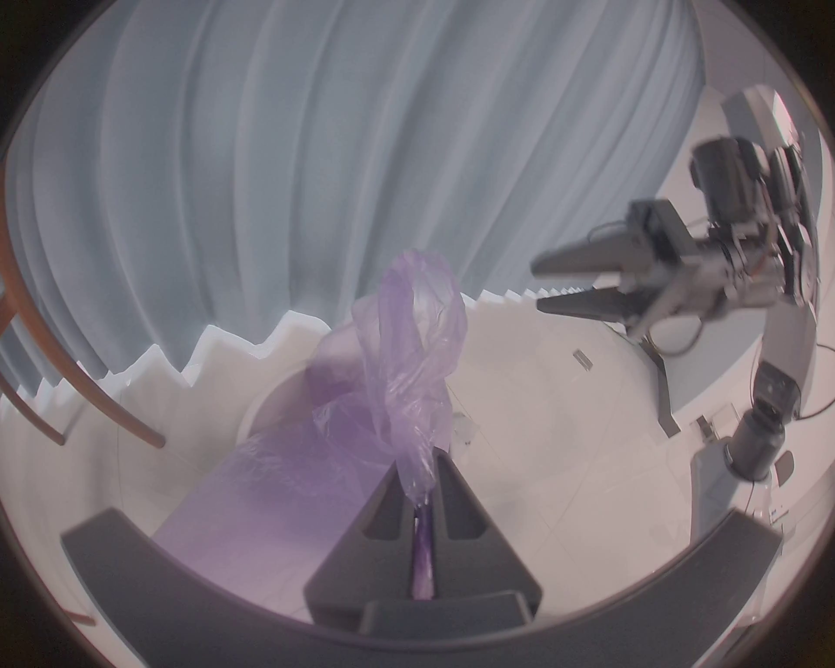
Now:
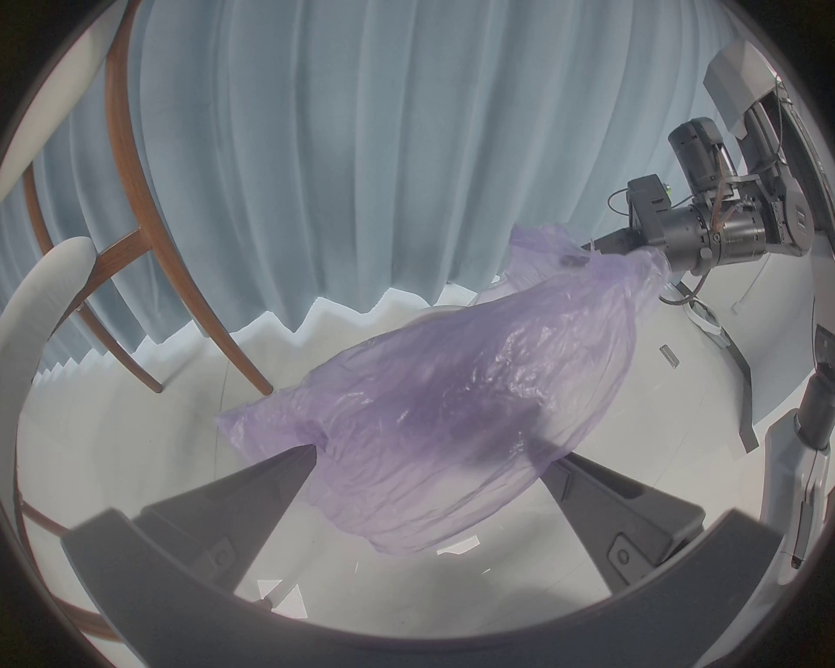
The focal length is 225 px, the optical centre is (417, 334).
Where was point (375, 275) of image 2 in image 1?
[267, 299]
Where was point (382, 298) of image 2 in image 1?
[280, 323]
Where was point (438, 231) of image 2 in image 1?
[337, 250]
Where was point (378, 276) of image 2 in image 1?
[271, 300]
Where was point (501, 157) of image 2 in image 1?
[414, 168]
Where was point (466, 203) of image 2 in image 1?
[372, 217]
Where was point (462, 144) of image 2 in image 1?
[365, 152]
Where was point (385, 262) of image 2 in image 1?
[280, 283]
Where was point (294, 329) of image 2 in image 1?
[180, 367]
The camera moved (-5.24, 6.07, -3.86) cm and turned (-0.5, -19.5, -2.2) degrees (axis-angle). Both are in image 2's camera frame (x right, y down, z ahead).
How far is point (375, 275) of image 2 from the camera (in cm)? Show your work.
Same point in image 1: (267, 299)
Lens distortion: too large to triangulate
Depth by eye ≈ 54.4 cm
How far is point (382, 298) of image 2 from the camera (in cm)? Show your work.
Same point in image 1: (280, 323)
Lens distortion: too large to triangulate
Depth by eye ≈ 64.8 cm
